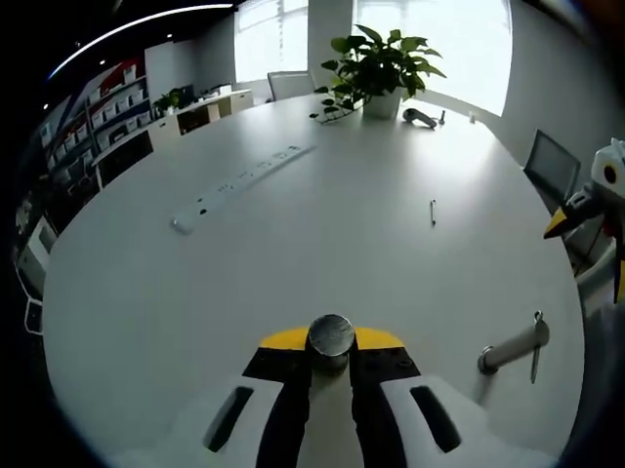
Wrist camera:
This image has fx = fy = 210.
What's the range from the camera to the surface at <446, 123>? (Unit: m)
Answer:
0.745
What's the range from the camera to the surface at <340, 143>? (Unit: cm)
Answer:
40.5
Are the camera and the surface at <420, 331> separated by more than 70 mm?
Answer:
yes
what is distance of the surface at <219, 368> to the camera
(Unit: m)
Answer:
0.116
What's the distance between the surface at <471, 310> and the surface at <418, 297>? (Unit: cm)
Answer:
5.8
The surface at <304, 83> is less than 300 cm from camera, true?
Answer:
yes
